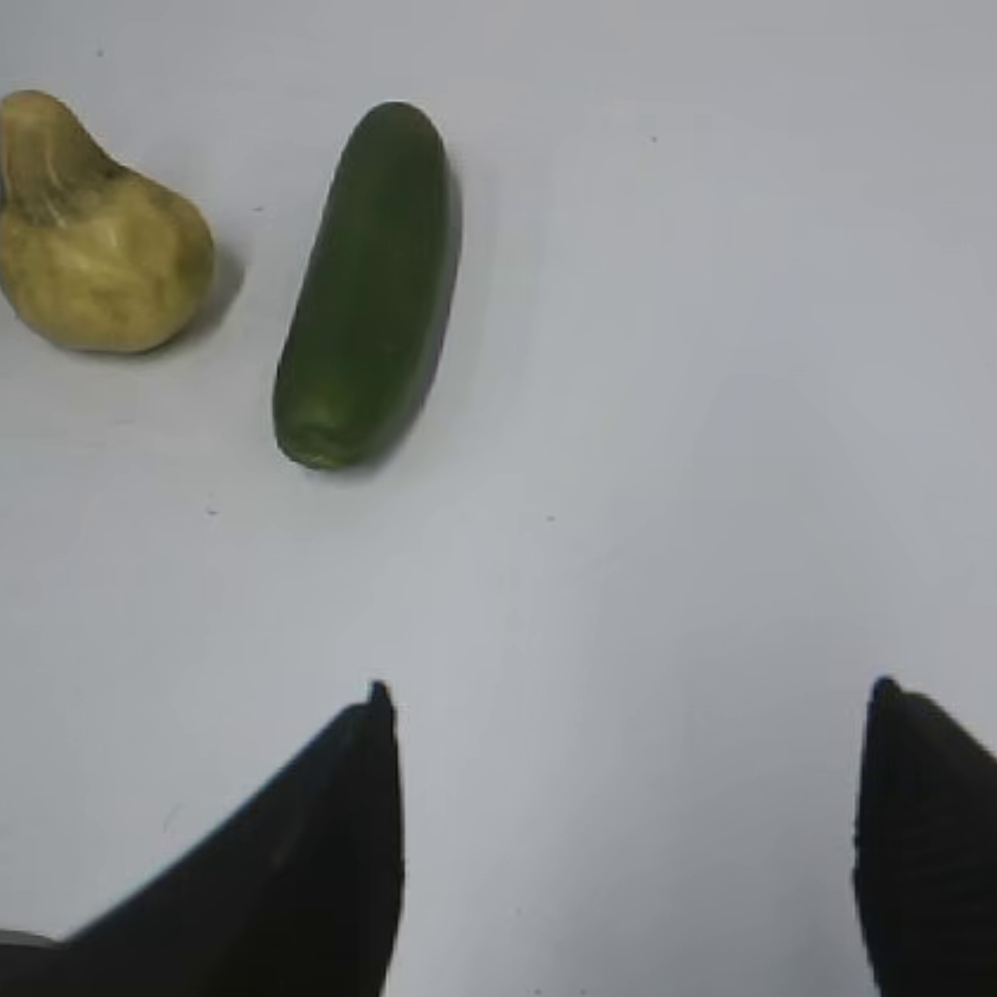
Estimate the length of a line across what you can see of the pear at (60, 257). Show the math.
Physical span ≈ 6.4 cm
Edges: (16, 315), (129, 169)
Span in the image = sqrt((129 - 16)^2 + (315 - 169)^2) = 185 px
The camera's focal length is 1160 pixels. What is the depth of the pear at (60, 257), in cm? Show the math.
Distance from the camera = focal length * physical span / span in the image = 1160 * 6.4 / 185 = 40.1 cm
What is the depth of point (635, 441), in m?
0.417
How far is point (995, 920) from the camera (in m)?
0.083
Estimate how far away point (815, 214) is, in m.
0.488
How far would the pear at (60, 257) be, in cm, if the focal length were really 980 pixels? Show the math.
Distance from the camera = focal length * physical span / span in the image = 980 * 6.4 / 185 = 33.9 cm
